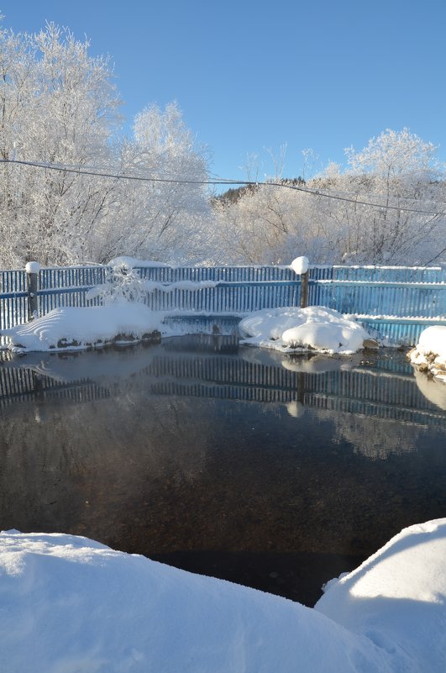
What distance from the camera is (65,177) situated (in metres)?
15.8

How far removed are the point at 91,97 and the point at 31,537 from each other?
1704cm

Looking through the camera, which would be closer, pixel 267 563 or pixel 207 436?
pixel 267 563

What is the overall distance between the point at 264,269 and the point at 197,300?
6.68 ft

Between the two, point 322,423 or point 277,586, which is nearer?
point 277,586

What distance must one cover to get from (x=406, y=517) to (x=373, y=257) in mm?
17889

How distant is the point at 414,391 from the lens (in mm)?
8047

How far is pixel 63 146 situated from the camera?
16.0m

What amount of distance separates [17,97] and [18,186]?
318cm

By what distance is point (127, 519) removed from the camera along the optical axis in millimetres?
3971

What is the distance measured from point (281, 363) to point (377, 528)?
586 centimetres

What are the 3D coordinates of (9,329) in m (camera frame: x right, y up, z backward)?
(-4.67, 0.15, -10.46)

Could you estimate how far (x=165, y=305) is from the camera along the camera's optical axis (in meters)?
13.2

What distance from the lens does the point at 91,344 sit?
35.2ft

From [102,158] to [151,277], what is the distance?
611 cm

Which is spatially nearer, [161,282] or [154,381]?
[154,381]

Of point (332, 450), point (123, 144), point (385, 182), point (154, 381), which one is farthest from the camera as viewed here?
point (385, 182)

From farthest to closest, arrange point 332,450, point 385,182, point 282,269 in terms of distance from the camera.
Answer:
point 385,182 > point 282,269 > point 332,450

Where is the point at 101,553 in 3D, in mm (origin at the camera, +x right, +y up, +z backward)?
(-525, -934, -2062)

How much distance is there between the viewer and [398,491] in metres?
4.59

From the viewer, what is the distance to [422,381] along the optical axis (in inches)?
345

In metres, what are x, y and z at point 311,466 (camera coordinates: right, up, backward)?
(0.93, -1.37, -5.05)

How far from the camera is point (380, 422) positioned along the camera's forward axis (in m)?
6.52
